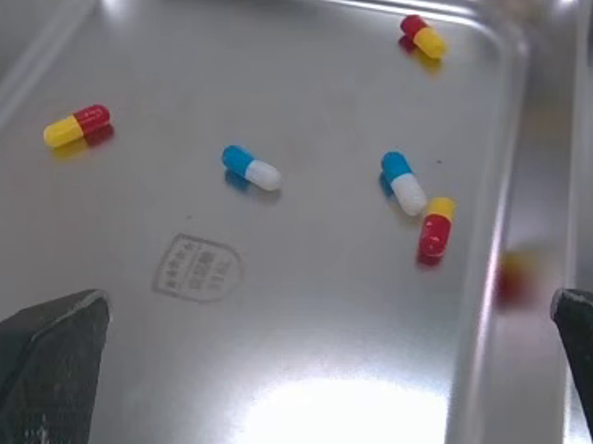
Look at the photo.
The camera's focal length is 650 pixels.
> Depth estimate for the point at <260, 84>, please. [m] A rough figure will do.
I'd say 0.23 m.
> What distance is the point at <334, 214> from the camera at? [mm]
About 193 mm from the camera.
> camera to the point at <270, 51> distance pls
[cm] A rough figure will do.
About 24 cm from the camera.
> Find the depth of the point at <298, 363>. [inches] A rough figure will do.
Its depth is about 6 in.
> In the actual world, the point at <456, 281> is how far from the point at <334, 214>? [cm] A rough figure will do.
About 4 cm.
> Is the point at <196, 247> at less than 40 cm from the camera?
Yep
